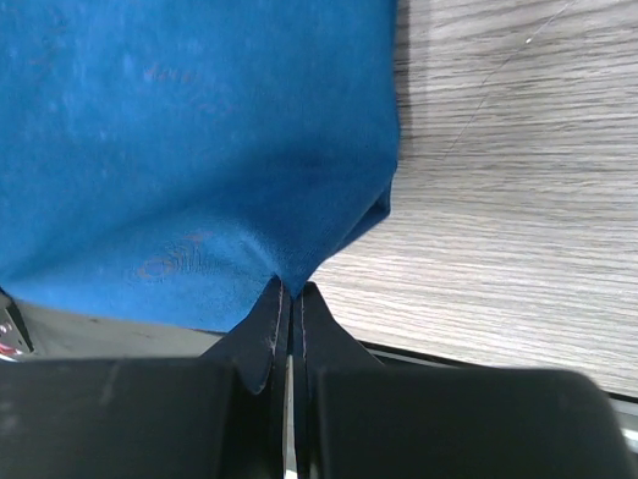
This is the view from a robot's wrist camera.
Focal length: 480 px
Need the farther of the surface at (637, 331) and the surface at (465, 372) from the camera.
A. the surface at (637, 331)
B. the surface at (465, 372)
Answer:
A
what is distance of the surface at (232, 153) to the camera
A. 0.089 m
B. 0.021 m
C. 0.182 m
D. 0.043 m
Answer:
C
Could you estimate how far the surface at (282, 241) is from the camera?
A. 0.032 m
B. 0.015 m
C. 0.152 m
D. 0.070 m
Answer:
C
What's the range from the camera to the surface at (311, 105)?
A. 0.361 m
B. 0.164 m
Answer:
B
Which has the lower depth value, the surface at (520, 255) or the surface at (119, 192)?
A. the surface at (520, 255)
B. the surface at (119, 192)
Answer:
A
